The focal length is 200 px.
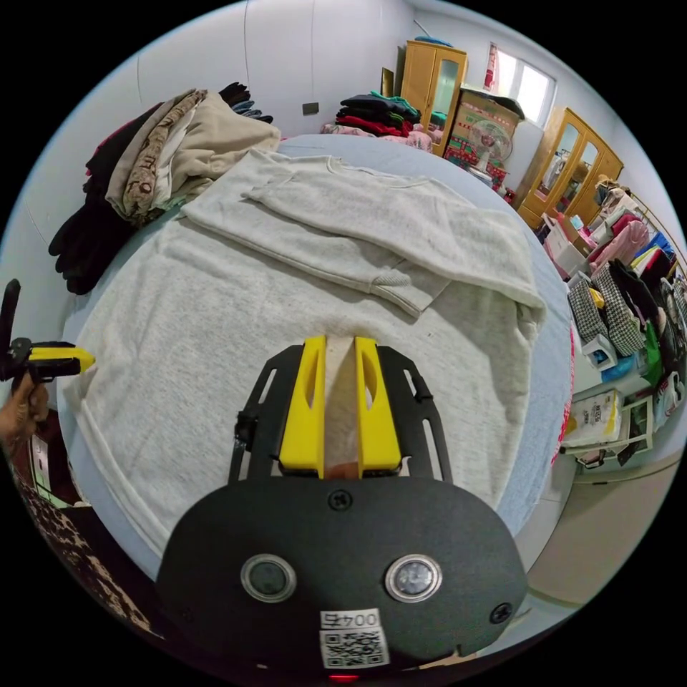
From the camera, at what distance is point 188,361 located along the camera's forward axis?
19.2 cm

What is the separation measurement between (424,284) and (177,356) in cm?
32.0

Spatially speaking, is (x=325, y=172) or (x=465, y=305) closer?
(x=465, y=305)

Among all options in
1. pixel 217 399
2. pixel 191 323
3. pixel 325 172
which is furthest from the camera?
pixel 325 172

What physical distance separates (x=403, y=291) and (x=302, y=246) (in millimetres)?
149

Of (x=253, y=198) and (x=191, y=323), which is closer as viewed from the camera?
(x=191, y=323)

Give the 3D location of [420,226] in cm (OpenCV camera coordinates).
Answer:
(12.3, -19.2, 27.0)

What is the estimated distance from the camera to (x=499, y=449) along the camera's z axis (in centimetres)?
16.3

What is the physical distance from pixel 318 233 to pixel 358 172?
1.000ft

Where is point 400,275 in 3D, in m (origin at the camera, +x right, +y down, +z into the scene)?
(0.069, -0.088, 0.227)

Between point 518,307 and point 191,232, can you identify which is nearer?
point 518,307

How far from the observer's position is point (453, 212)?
314 mm

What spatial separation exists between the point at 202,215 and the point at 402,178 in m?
0.472

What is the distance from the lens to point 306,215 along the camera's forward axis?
0.283 m

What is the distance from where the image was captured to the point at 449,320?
0.222m

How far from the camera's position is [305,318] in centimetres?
21.7

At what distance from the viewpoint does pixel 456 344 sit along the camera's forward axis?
0.211 meters

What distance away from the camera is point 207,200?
31.7cm

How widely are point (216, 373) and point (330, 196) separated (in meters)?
0.357

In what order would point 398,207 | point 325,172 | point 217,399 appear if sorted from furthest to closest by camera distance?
point 325,172
point 398,207
point 217,399

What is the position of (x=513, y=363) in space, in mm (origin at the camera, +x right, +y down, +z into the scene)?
(213, 20, 195)

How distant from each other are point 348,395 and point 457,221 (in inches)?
14.64

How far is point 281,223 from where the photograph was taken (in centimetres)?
28.4
